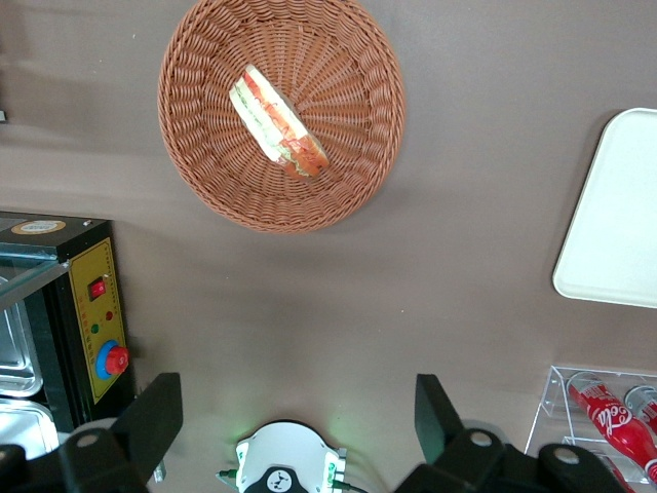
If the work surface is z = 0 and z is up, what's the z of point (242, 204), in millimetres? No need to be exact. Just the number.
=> 33
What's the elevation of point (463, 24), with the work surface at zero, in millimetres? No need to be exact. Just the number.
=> 0
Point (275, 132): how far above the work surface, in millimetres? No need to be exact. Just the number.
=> 114
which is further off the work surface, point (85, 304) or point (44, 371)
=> point (44, 371)
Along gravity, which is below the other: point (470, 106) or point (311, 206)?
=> point (470, 106)
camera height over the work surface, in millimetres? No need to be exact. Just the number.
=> 548
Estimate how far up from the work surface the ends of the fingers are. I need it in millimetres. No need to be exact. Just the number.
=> 416
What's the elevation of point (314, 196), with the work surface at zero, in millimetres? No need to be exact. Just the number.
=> 15
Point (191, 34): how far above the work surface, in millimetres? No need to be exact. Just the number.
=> 46
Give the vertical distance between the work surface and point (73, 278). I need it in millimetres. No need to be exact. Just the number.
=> 106
